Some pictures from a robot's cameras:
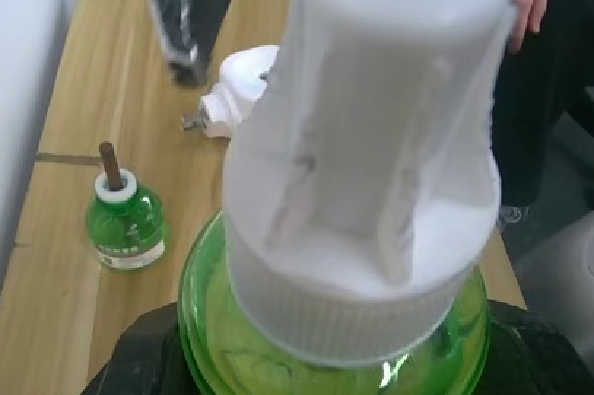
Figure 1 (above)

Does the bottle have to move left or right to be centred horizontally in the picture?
Right
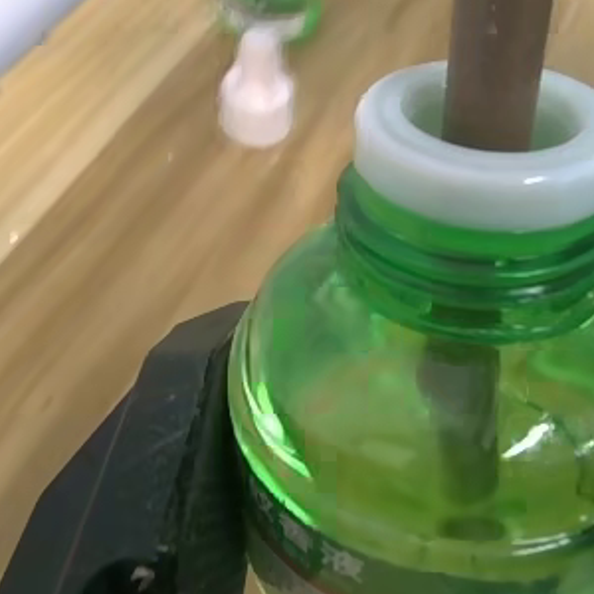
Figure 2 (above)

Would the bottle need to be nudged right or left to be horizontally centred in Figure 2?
Left
